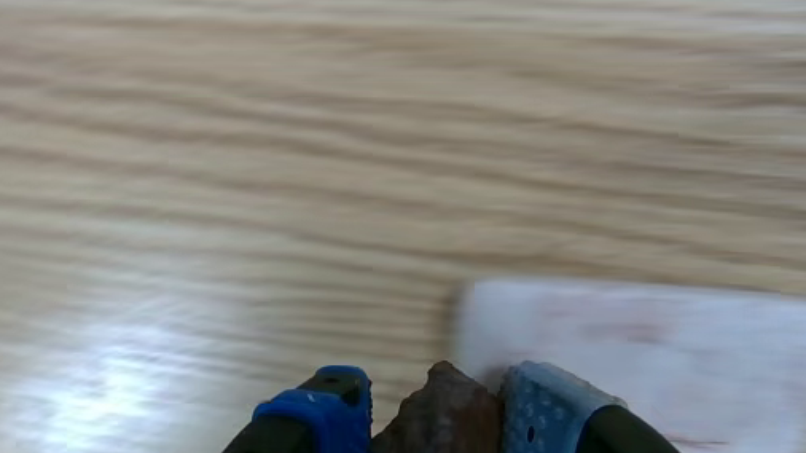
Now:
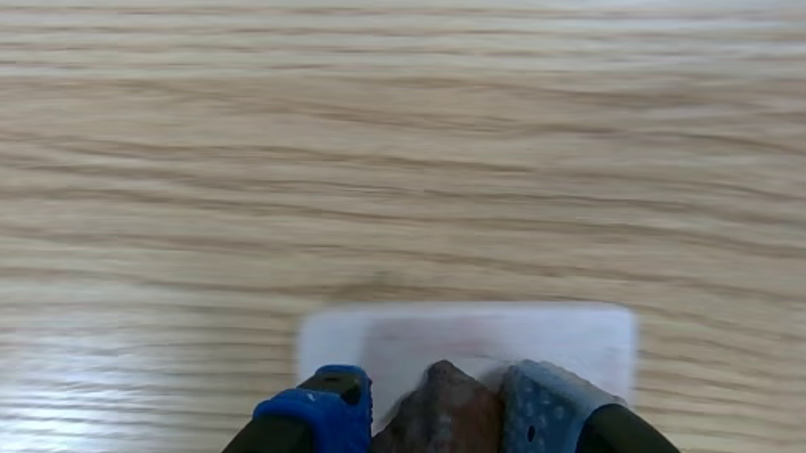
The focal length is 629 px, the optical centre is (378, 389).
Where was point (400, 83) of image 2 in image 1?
[602, 42]
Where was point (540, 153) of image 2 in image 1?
[748, 128]
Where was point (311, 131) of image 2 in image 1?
[497, 89]
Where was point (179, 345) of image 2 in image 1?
[326, 303]
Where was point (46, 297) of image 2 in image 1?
[200, 244]
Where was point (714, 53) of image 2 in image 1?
out of view
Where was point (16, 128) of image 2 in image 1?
[192, 70]
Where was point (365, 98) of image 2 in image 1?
[561, 56]
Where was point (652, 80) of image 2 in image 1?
out of view
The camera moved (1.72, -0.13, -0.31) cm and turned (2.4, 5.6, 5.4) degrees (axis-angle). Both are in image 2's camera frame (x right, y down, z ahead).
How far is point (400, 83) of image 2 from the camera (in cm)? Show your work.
Same point in image 1: (602, 42)
Lens distortion: small
With the camera's turn undone = (602, 42) rotated by (-2.4, -5.6, -5.4) degrees = (500, 69)
Shift in x = 500 − 400 = 100 px
Pixels from centre = 500 − 378 = 122 px
Depth = (focal length × move right − pixels from centre × move ahead) / shift = (629 × 1.72 − 122 × (-0.31)) / 100 = (1081.88 − (-37.82)) / 100 = 1119.7 / 100 = 11.2 cm
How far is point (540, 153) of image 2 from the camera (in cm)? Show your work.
Same point in image 1: (748, 128)
Lens distortion: small
With the camera's turn undone = (748, 128) rotated by (-2.4, -5.6, -5.4) degrees = (642, 141)
Shift in x = 642 − 540 = 102 px
Pixels from centre = 642 − 378 = 264 px
Depth = (focal length × move right − pixels from centre × move ahead) / shift = (629 × 1.72 − 264 × (-0.31)) / 102 = (1081.88 − (-81.84)) / 102 = 1163.72 / 102 = 11.4 cm
